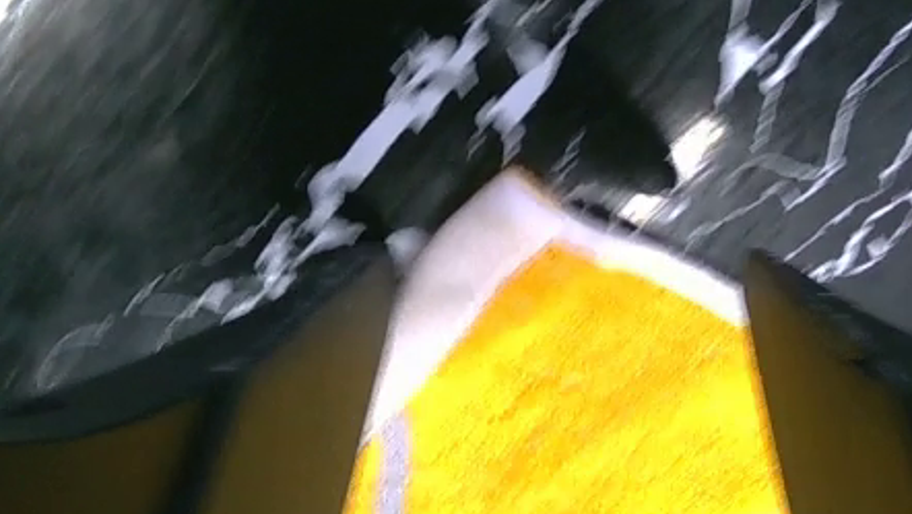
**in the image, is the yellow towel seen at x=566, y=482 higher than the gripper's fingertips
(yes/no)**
No

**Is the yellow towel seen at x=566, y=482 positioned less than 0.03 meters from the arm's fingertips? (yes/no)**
No

